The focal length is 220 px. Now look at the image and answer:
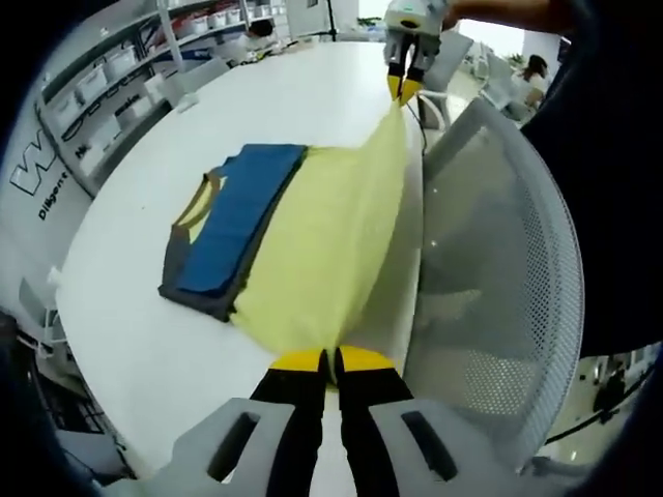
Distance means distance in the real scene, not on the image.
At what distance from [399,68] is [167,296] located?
1.587 ft

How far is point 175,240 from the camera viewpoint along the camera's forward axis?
1.004ft

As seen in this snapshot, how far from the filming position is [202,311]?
24.5 cm

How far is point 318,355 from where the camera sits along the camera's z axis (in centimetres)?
10.0

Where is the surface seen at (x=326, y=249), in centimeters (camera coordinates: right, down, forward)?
(-1.2, 0.2, 28.5)

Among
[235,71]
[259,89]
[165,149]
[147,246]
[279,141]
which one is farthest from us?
[235,71]

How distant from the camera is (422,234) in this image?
0.950ft

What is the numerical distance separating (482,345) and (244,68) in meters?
1.595

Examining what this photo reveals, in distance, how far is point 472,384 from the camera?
5.05 inches

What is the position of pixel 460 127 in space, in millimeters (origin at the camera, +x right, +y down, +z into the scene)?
(203, -195, 276)

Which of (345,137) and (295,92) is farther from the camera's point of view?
(295,92)

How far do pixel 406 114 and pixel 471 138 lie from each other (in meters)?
0.254

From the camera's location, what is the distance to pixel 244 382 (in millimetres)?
207

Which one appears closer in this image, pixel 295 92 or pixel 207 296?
pixel 207 296

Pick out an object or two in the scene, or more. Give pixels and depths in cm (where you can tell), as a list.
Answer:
- blue template [238, 224]: 30.8 cm
- white counter [134, 290]
- yellow garment [327, 243]: 28.9 cm

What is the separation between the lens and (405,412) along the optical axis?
53 millimetres

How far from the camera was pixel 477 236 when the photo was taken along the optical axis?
210 mm

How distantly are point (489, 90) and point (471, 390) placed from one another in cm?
236.2
